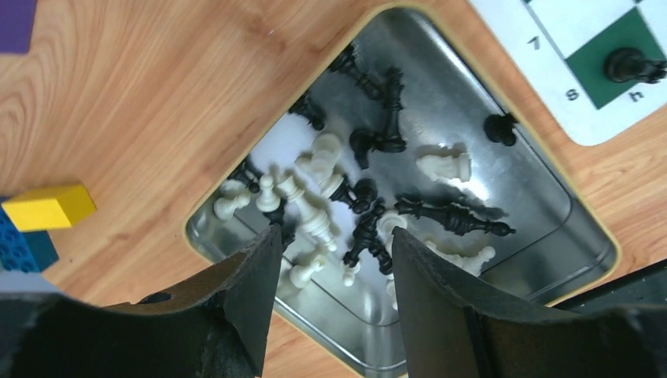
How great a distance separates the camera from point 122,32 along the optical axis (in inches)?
8.16

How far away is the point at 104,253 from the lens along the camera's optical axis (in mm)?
297

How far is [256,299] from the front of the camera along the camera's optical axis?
0.097 meters

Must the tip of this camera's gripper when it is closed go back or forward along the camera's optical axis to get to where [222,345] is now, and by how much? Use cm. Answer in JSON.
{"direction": "back", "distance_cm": 8.0}

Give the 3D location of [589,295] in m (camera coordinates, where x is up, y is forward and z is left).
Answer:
(-0.078, 0.254, -0.188)

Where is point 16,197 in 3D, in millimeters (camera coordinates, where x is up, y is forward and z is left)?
(-4, 256, 246)

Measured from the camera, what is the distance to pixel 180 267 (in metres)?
0.293

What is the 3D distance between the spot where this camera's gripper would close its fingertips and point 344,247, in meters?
0.101

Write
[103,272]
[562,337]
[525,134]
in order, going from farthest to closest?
[103,272] → [525,134] → [562,337]

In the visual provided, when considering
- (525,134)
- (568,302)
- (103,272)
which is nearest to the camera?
(525,134)

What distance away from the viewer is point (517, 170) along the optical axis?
21.2cm

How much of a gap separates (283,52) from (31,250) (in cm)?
27.0

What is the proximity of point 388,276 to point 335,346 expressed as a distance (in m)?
0.082

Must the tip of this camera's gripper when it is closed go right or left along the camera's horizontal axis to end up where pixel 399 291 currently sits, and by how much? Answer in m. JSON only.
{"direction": "right", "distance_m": 0.023}

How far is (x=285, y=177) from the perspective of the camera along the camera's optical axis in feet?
0.743

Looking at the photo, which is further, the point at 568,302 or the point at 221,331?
the point at 568,302

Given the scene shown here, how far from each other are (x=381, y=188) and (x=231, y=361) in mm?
166

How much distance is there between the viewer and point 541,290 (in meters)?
0.208

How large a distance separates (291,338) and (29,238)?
236 mm

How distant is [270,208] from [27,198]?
18.8 cm

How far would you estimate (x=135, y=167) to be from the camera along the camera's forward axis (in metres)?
0.251

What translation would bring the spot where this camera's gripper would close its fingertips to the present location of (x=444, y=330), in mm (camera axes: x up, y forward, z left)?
(-13, -75, -24)

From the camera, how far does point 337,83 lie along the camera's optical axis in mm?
202

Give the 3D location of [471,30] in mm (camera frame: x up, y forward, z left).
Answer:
(88, 184, -72)

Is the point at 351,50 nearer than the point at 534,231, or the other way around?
the point at 351,50

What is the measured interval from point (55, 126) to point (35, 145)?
28mm

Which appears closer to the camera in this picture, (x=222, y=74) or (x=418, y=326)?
(x=418, y=326)
